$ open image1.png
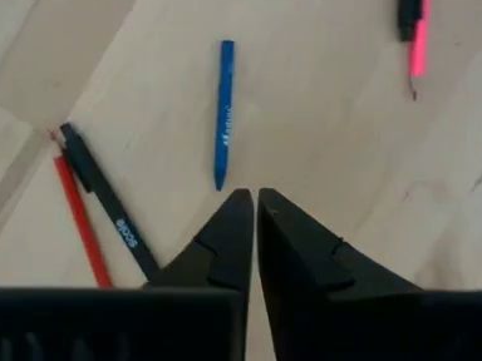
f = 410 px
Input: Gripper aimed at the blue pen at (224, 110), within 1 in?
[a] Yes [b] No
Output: [a] Yes
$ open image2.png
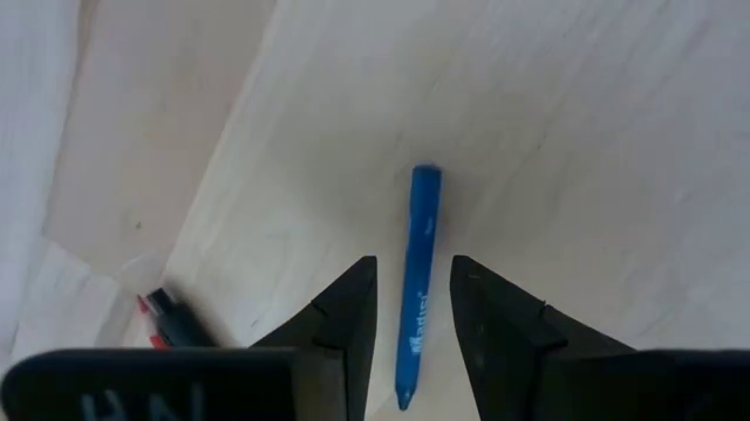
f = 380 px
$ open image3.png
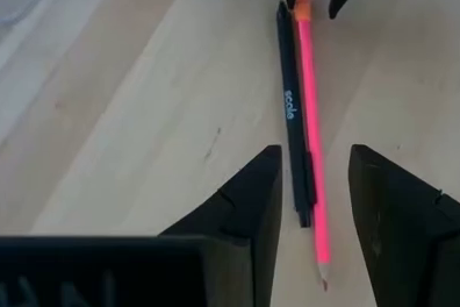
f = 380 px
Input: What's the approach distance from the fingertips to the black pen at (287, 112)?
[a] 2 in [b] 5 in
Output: [b] 5 in
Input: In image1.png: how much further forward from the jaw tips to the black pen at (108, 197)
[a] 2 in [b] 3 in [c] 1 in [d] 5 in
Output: [d] 5 in
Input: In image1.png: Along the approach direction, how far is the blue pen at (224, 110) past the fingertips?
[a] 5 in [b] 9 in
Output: [a] 5 in
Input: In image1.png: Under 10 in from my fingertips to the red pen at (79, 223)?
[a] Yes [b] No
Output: [a] Yes
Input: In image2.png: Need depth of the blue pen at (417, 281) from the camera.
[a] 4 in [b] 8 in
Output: [a] 4 in
